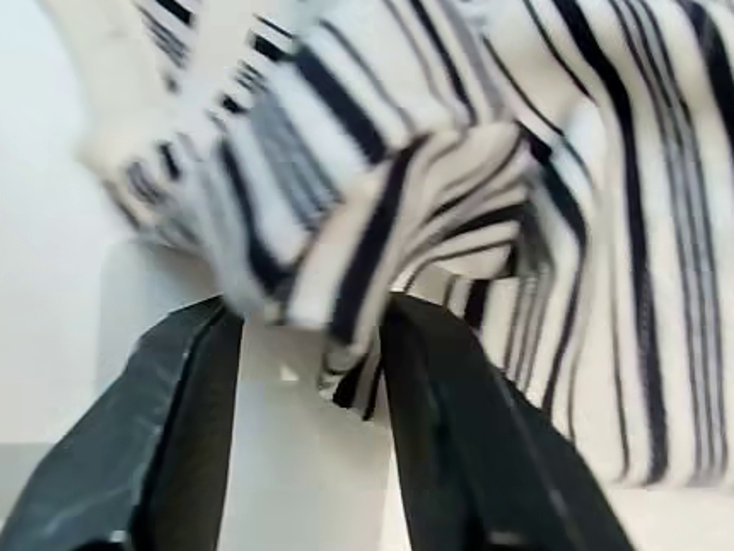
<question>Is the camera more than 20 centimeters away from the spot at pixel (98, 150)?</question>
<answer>no</answer>
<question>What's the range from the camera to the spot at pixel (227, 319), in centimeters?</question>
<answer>7.4</answer>
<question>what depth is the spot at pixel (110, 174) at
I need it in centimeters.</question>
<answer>12.6</answer>
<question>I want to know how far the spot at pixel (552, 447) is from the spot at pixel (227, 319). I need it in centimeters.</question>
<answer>4.5</answer>
